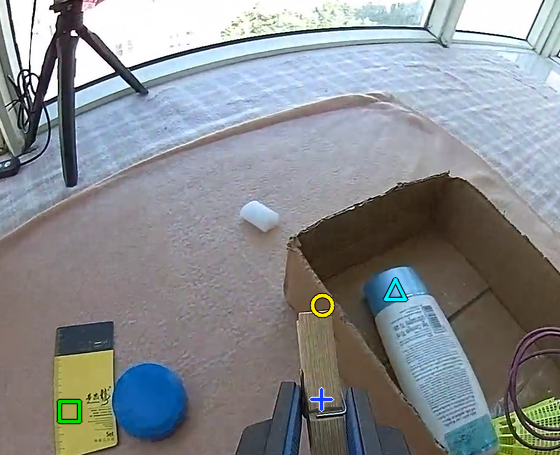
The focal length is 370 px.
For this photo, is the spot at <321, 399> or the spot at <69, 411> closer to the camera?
spot at <321, 399>

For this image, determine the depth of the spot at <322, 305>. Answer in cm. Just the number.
21

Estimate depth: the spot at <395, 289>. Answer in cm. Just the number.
23

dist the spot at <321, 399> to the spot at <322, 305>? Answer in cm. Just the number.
10

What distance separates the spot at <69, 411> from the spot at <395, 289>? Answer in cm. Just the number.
24

